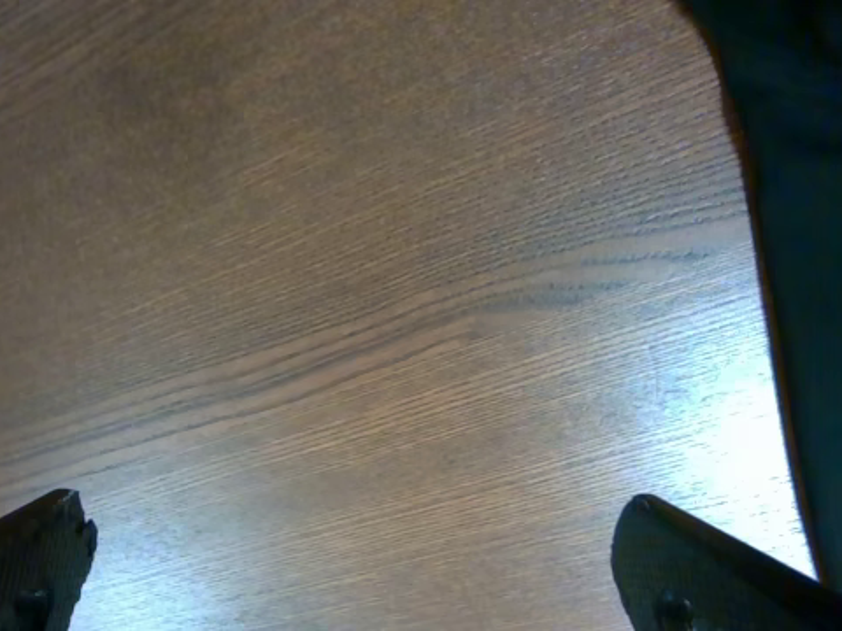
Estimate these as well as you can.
Only counting the approach direction, the black garment at x=818, y=60 is forward of the fingertip plane by 0.145 m.
In its own frame, the gripper should go toward the black garment at x=818, y=60 by 0.162 m to the right and 0.070 m up.
